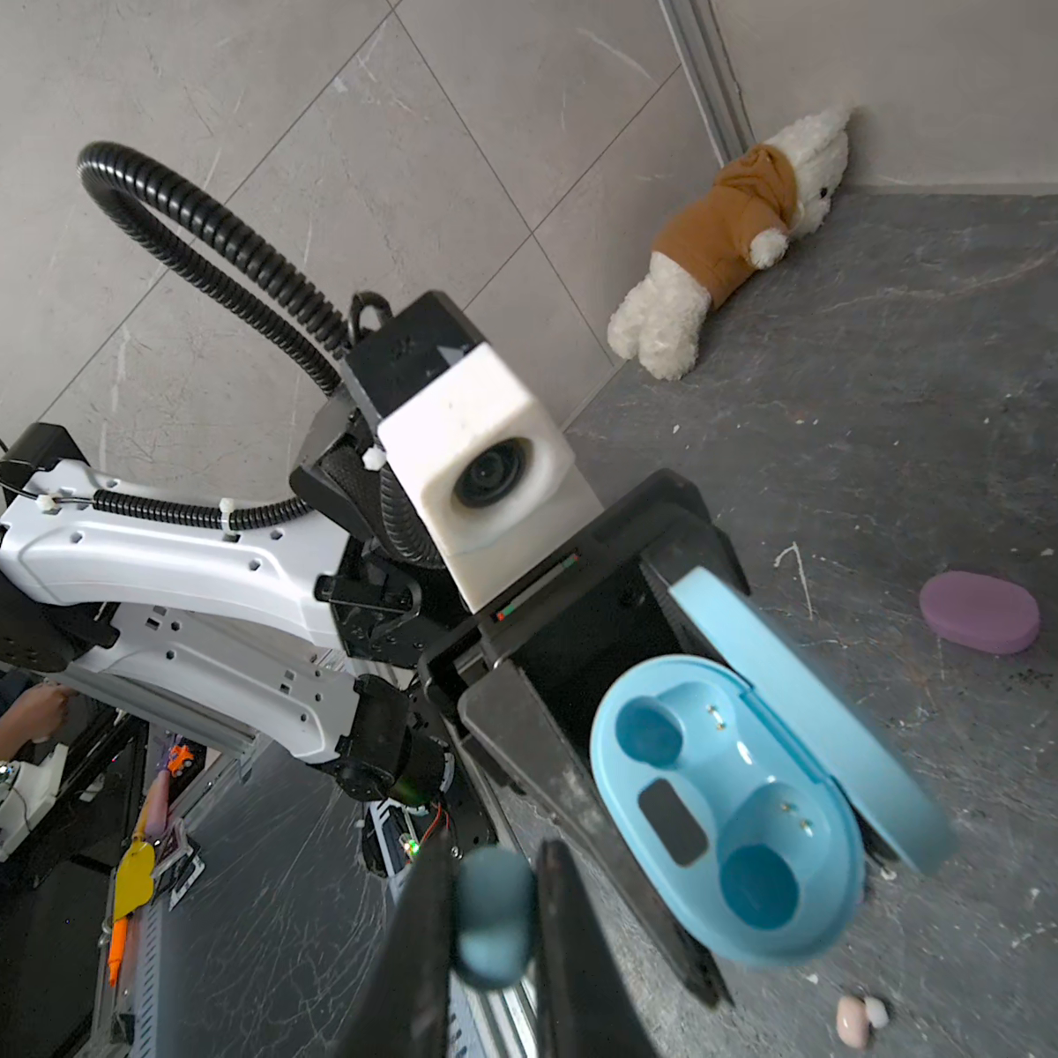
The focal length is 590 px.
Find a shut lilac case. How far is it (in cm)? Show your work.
Position in the image: (979, 611)
Edge pixels: (969, 647), (990, 576)
Size in the image = √((990 − 969)² + (647 − 576)²) = 74 px
Physical size ≈ 4.6 cm
Distance from the camera = focal length × physical size ÷ size in the image = 590 × 4.6 ÷ 74 = 36.7 cm
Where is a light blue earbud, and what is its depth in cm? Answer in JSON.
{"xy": [494, 917], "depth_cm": 8.2}
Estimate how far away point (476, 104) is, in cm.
65.3
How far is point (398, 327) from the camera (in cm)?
13.7
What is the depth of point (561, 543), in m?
0.182
